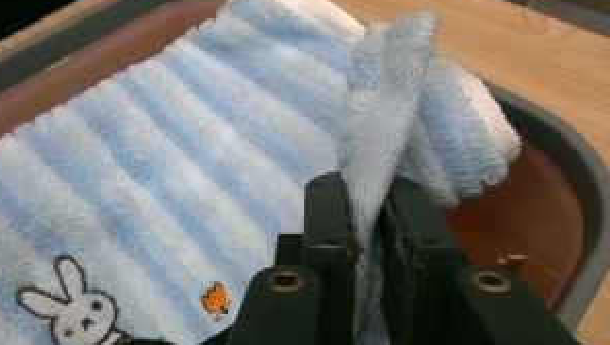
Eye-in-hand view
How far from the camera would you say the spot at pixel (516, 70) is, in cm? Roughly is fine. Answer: around 27 centimetres
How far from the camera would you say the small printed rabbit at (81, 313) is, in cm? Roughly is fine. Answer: around 12 centimetres
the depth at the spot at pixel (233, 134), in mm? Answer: around 160 millimetres
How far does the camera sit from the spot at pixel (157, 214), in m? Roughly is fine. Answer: around 0.14 metres
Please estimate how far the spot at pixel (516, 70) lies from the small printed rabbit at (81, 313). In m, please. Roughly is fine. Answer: around 0.26 metres
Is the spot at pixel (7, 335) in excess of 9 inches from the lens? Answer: no
